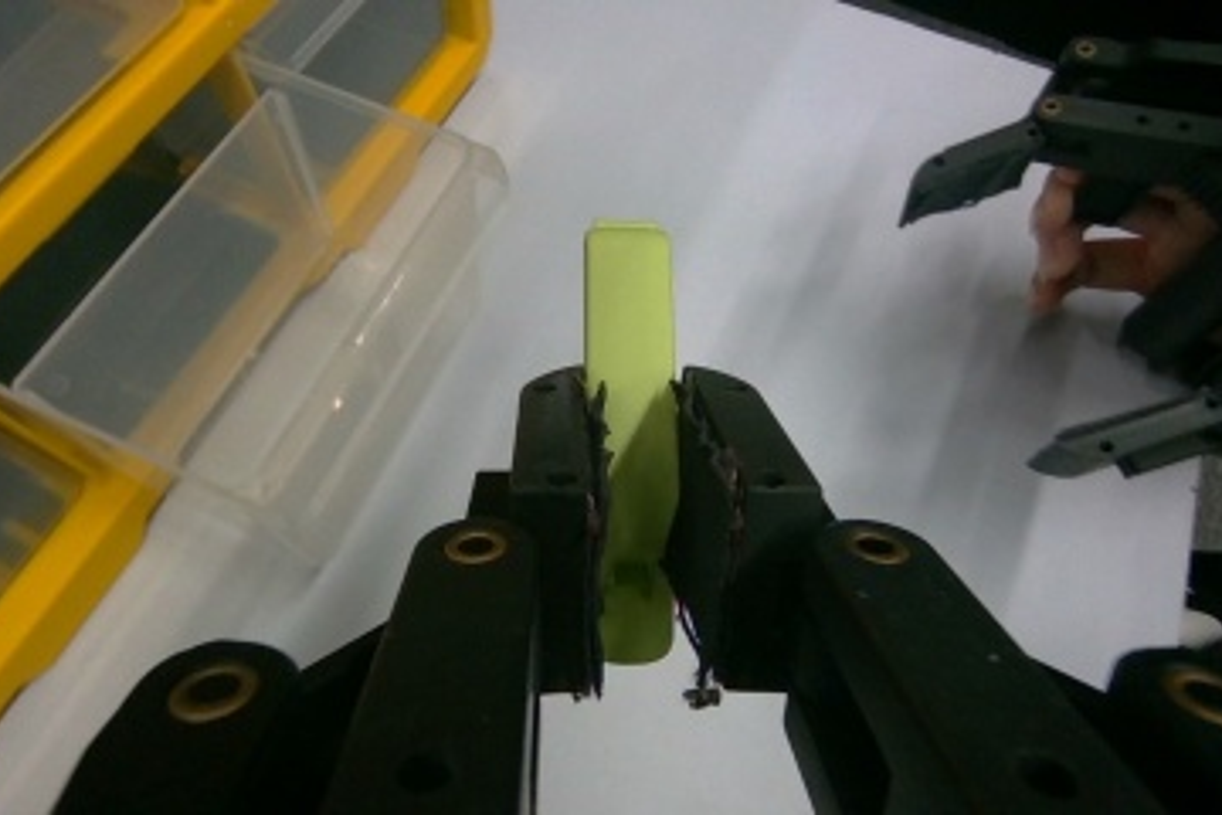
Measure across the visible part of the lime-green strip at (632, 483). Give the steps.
True size ≈ 5.6 cm
Endpoints: (626, 221), (637, 659)
Apparent size = sqrt((637 - 626)^2 + (659 - 221)^2) = 438 px
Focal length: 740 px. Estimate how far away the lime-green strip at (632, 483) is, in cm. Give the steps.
Distance = focal length * true size / apparent size = 740 * 5.6 / 438 = 9.5 cm
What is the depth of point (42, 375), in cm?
18.1
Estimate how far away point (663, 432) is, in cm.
9.2
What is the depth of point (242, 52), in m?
0.216
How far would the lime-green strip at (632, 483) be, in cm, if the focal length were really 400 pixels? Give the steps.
Distance = focal length * true size / apparent size = 400 * 5.6 / 438 = 5.1 cm
